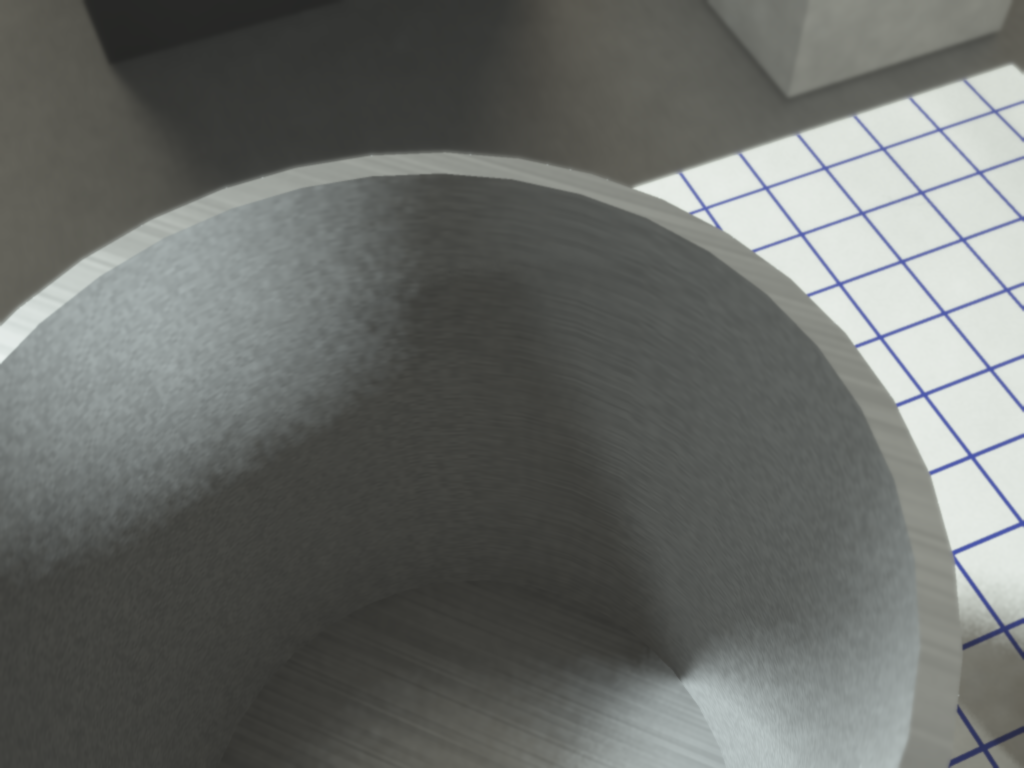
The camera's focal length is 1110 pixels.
(1) In three-dimensional space, how far apart are point (367, 738) and point (408, 137)? No need to be exact. Use a full sentence.
Solution: Between point (367, 738) and point (408, 137), the distance is 46 inches.
(2) In three-dimensional space, how far apart are point (732, 225) and point (491, 258)? No need to be exact. Use a full sentence.
Solution: Between point (732, 225) and point (491, 258), the distance is 5 inches.
(3) In three-dimensional space, how far apart are point (237, 166) and point (583, 679)? No need to be exact. Use a full sentence.
Solution: Between point (237, 166) and point (583, 679), the distance is 46 inches.
(4) Which is the more distant of point (408, 137) and point (732, 225)? Use a full sentence.
Solution: Of the pair point (408, 137) and point (732, 225), the one farther out is point (408, 137).
(5) distance from camera to point (514, 727)? No need to be exact. Use a full sentence.
Solution: Looking through the camera, point (514, 727) is about 7 inches away.
(6) Is point (237, 166) nearer to the camera than point (367, 738), or the other way round? Use a full sentence.
Solution: In this photo, of point (367, 738) and point (237, 166), the one closer to the camera is point (367, 738).
(7) Where along the depth axis is point (491, 258), counting from the camera? No need to be exact. Use a full sentence.
Solution: Point (491, 258) appears at a camera distance of 5 inches.
